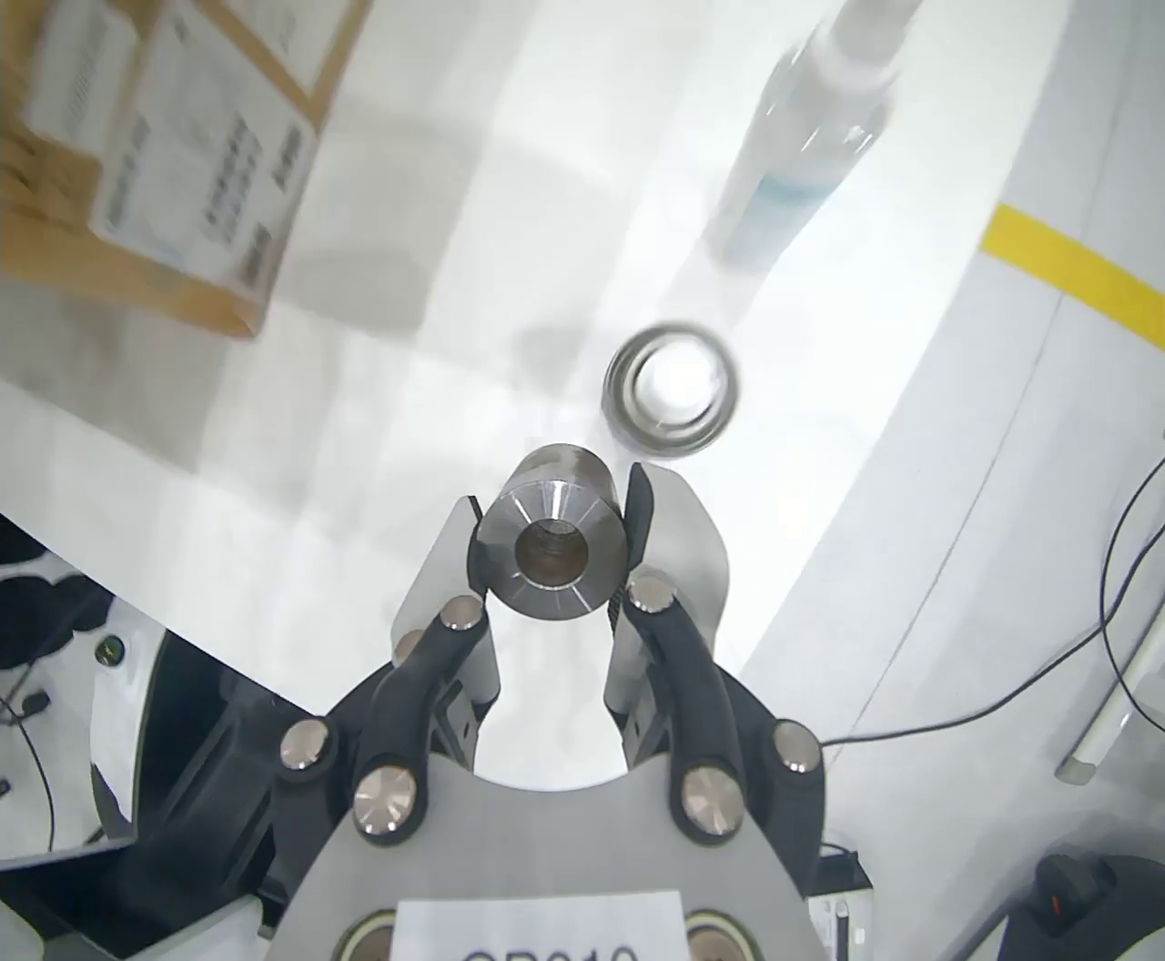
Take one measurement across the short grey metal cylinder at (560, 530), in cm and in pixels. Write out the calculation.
Actual span ≈ 3.2 cm
Opposite edges: (483, 549), (620, 517)
Apparent span = sqrt((620 - 483)^2 + (549 - 517)^2) = 141 px
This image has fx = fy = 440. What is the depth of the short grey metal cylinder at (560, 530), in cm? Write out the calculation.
Distance from the camera = focal length * actual span / apparent span = 440 * 3.2 / 141 = 10.0 cm
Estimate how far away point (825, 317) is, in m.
0.214
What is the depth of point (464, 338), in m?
0.238
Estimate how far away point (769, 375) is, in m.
0.220
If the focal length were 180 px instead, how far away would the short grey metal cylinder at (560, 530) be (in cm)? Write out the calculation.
Distance from the camera = focal length * actual span / apparent span = 180 * 3.2 / 141 = 4.1 cm
